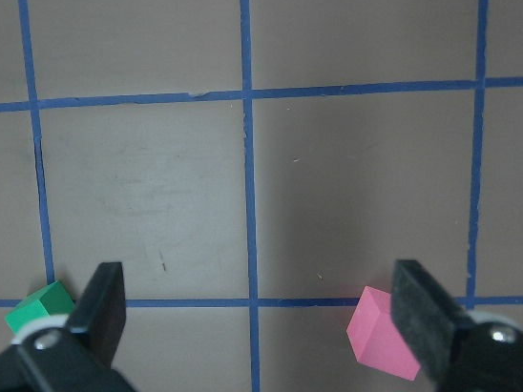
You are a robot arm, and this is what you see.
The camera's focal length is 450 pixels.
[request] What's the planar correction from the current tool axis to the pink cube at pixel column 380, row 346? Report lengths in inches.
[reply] 5.4 to the right, 8.0 down
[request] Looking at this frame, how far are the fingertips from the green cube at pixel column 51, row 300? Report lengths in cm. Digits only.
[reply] 41.8
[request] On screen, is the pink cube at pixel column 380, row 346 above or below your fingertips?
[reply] below
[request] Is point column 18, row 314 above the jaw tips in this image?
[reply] no
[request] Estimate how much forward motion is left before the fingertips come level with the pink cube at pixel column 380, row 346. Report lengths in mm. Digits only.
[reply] 253
